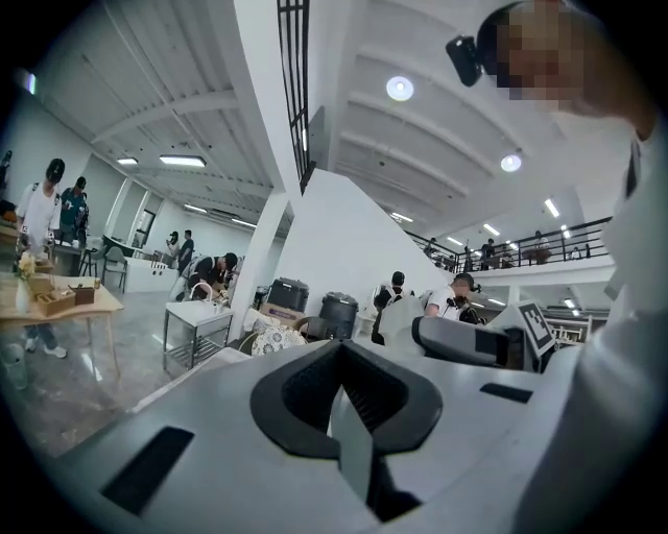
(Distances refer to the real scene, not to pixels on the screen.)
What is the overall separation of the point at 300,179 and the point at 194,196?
388.9 centimetres

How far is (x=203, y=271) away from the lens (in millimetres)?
1564

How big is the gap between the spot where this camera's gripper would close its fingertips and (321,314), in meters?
2.344

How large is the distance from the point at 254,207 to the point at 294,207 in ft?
5.797

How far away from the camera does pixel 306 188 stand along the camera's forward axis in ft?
10.298

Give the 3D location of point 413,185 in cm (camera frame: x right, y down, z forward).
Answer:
(306.8, -318.3, 550.6)

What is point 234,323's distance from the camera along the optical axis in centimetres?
186.4

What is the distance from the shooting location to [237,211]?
416.6cm

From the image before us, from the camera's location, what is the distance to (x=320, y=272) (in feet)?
9.653

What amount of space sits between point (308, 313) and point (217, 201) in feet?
14.528

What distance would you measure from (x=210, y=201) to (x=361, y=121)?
5.331 metres

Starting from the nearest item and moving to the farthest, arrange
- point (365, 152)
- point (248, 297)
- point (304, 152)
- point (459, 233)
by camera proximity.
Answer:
point (248, 297) < point (304, 152) < point (365, 152) < point (459, 233)

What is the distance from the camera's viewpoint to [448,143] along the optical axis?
3.433 meters

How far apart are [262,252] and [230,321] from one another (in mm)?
997

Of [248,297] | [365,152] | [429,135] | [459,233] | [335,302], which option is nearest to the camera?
[248,297]

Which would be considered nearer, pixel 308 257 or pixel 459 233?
pixel 308 257

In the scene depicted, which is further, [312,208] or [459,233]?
[459,233]

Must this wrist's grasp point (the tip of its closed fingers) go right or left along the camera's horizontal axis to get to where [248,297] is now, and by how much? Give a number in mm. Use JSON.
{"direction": "left", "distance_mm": 1193}

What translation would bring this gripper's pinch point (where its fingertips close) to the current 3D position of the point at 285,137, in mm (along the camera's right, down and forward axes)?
(-583, -1504, 1340)

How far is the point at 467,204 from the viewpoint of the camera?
5.130m

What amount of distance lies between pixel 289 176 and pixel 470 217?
7147 millimetres

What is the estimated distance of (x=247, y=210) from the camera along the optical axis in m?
4.162

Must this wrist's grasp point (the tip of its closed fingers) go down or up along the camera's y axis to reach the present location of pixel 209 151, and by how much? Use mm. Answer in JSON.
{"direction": "up", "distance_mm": 1804}

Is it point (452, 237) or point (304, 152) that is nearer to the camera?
point (304, 152)

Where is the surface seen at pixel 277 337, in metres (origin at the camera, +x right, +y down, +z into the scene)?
(-0.452, 0.553, 1.102)

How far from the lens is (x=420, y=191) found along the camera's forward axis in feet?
18.632

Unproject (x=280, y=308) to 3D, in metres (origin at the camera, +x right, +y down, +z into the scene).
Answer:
(-0.742, 0.571, 1.983)
